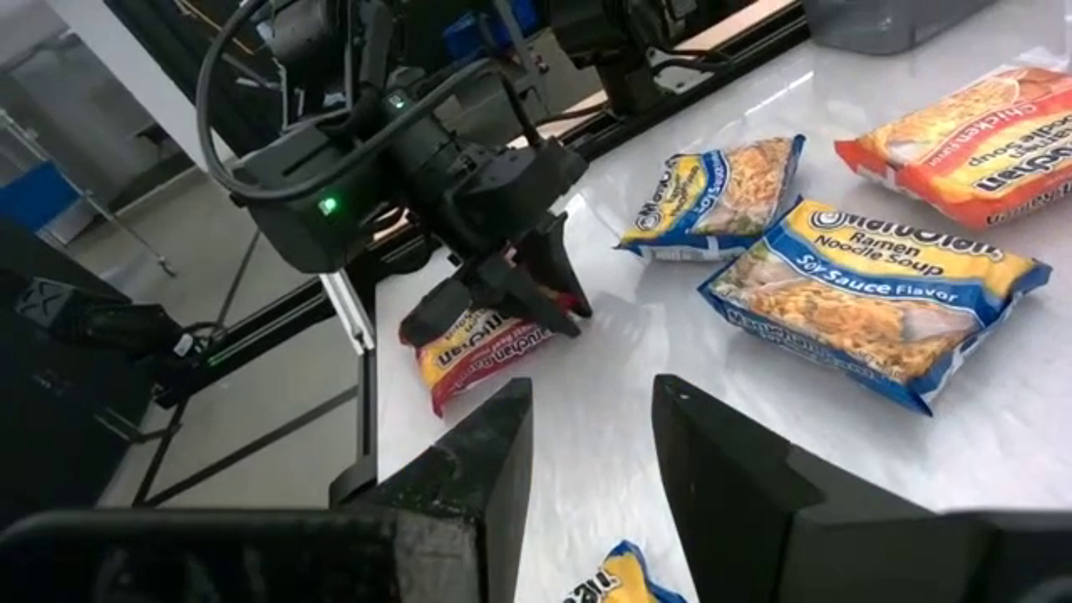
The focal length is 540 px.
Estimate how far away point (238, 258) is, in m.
3.677
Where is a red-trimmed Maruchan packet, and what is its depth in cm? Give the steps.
Pixel: (483, 349)
Edge pixels: (425, 384), (518, 318)
Size in the image = √((518 − 425)² + (384 − 318)²) = 114 px
Physical size ≈ 8.1 cm
Distance from the camera = focal length × physical size ÷ size in the image = 540 × 8.1 ÷ 114 = 38.4 cm
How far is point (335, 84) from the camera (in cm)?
31.4
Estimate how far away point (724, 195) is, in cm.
39.0
